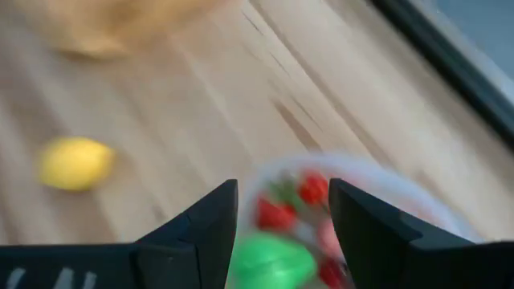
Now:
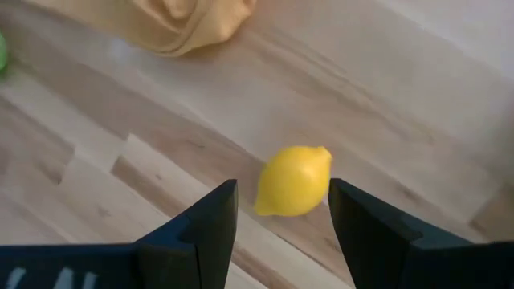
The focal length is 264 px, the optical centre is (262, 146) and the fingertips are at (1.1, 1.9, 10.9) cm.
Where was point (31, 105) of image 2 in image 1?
out of view
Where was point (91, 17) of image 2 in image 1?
out of view
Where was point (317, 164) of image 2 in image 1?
[90, 152]
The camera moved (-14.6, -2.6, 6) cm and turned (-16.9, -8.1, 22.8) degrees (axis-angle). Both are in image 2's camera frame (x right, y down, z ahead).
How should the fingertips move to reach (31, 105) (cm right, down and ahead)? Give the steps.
In image 1: out of view, so can't triangulate
Depth ≈ 24.0 cm
Right of the camera ≈ -21.4 cm
Down from the camera ≈ -3.8 cm
Offset = (right, down, depth) - fingertips = (-21.4, -3.8, 24.0) - (1.1, 1.9, 10.9) = (-22.5, -5.7, 13.1) cm
Between the fingers? no
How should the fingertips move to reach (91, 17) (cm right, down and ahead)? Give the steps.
In image 1: out of view, so can't triangulate
Depth ≈ 20.5 cm
Right of the camera ≈ -13.5 cm
Down from the camera ≈ -10.2 cm
Offset = (right, down, depth) - fingertips = (-13.5, -10.2, 20.5) - (1.1, 1.9, 10.9) = (-14.6, -12.1, 9.6) cm
Between the fingers? no
